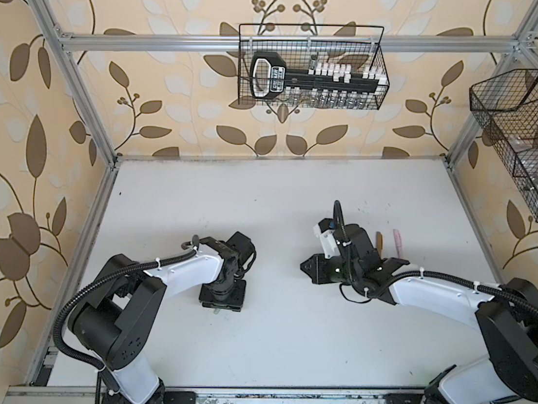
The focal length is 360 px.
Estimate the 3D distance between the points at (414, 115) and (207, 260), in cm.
83.6
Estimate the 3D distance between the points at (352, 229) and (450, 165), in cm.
71.4
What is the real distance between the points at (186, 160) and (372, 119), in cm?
62.2
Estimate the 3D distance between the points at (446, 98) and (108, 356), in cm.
109.4
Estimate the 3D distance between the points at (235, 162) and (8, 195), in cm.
64.6
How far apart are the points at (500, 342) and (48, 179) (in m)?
0.994
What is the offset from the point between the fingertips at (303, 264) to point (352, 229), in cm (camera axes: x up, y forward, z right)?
10.4, -16.6, 7.9
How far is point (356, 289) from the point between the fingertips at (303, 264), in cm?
21.9
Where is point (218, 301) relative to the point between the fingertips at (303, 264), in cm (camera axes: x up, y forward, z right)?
-6.4, -9.1, -20.2
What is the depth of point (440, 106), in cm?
109.4
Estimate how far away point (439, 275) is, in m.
0.568
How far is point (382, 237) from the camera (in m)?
1.022
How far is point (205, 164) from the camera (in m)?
1.214
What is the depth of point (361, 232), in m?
0.701
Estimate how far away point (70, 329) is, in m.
0.484
